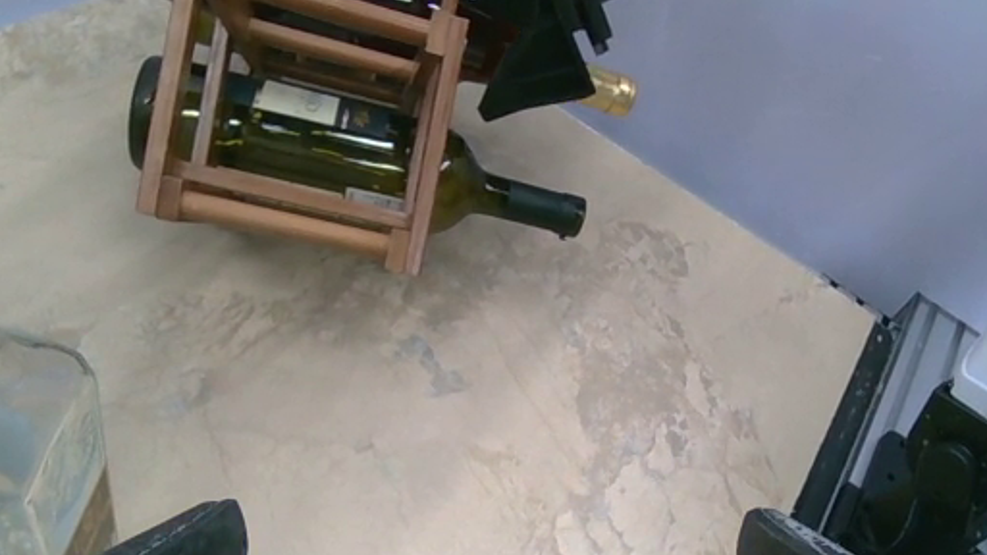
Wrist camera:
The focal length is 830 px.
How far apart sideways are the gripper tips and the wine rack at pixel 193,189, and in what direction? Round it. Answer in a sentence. The sideways correction needed to align the end effector with the wine rack is 0.15 metres to the left.
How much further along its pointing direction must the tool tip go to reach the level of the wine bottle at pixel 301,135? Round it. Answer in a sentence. The forward distance from the fingertips along the gripper's pointing direction to the wine bottle at pixel 301,135 is 0.37 metres.
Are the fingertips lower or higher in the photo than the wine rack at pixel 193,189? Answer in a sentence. In the photo, the fingertips appear lower than the wine rack at pixel 193,189.
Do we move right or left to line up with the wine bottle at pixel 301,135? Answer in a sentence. In this image, the wine bottle at pixel 301,135 sits on the gripper's left.
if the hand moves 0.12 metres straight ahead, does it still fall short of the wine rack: Yes.
